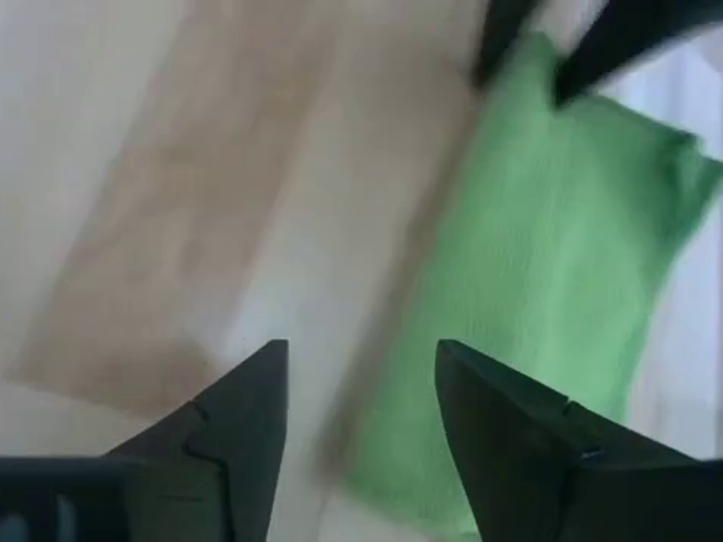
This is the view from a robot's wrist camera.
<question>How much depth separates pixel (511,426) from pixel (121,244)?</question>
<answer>4.3 centimetres</answer>
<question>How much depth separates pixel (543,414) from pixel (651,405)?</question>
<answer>16.8 centimetres</answer>
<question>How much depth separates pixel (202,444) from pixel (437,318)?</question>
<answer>11.3 centimetres</answer>
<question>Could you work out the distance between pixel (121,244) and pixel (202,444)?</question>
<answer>7.9 centimetres</answer>
